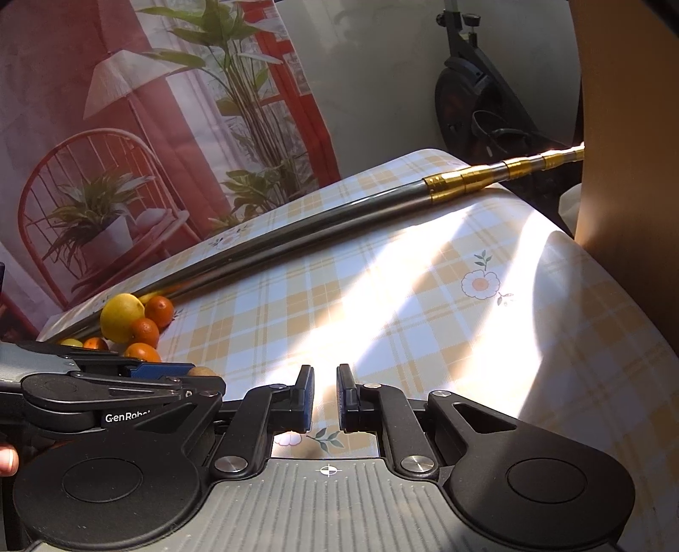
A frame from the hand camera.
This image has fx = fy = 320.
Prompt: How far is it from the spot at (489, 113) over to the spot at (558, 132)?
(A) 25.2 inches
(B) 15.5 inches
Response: (B)

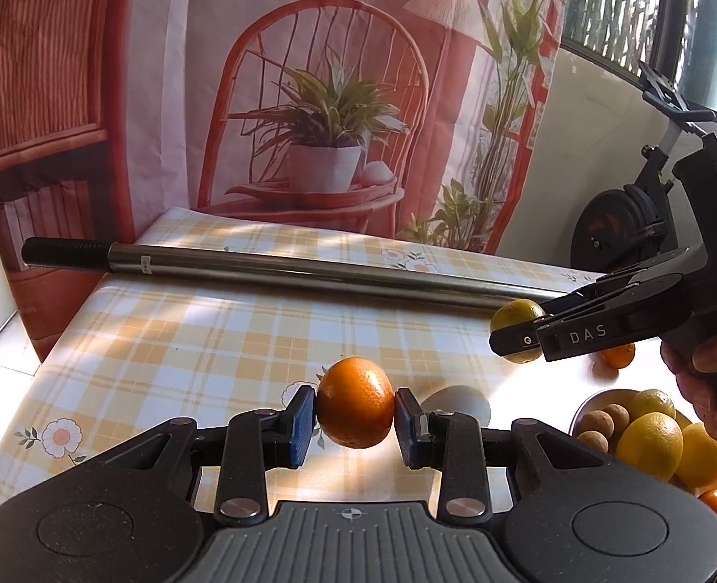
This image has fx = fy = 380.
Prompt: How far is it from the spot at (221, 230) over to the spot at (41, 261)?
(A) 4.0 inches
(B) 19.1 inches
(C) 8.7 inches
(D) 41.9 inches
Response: (C)

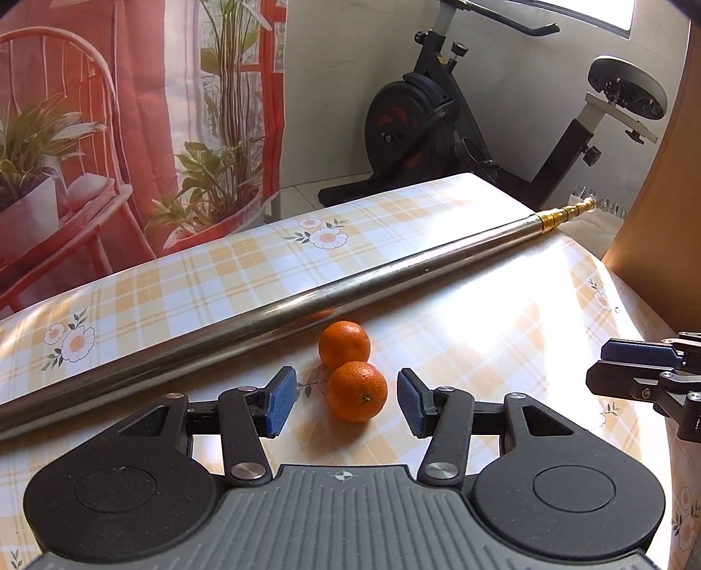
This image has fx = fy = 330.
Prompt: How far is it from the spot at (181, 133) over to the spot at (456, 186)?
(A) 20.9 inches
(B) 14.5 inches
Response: (A)

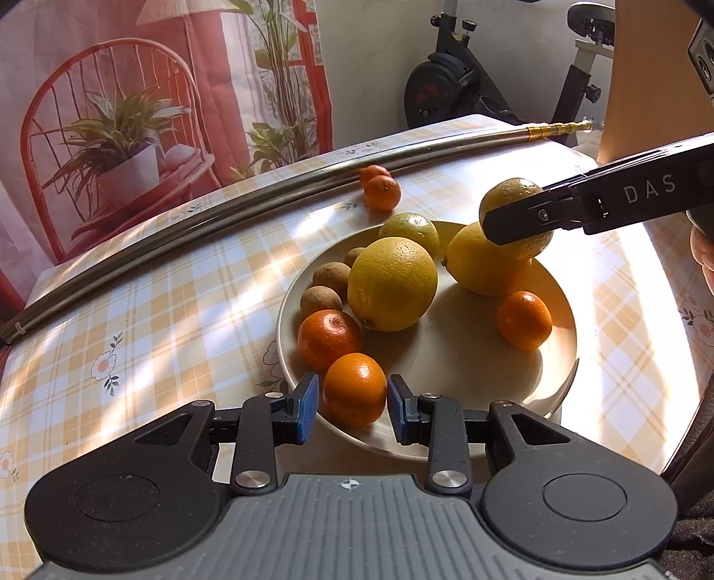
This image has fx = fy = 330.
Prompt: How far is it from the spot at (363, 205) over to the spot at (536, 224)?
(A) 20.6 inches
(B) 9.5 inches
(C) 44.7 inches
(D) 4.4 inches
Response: (B)

